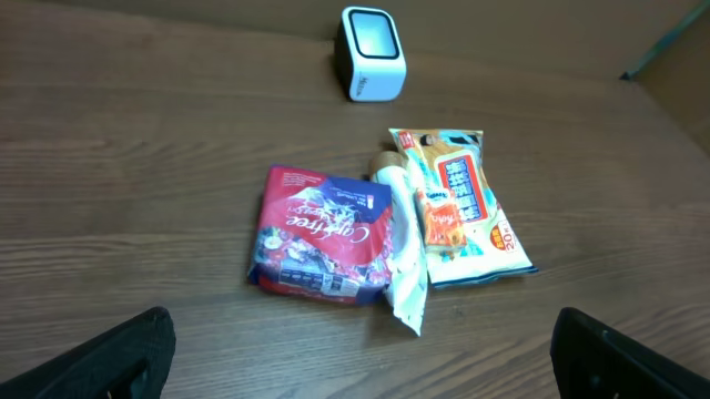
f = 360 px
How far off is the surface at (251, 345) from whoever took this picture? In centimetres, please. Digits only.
31.8
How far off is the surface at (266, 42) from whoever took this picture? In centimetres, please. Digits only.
57.4
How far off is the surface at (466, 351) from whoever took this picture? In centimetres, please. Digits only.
37.1
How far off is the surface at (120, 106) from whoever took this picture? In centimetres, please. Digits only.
42.4
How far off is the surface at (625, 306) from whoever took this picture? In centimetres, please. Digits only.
46.7
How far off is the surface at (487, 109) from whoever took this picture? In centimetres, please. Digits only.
64.3
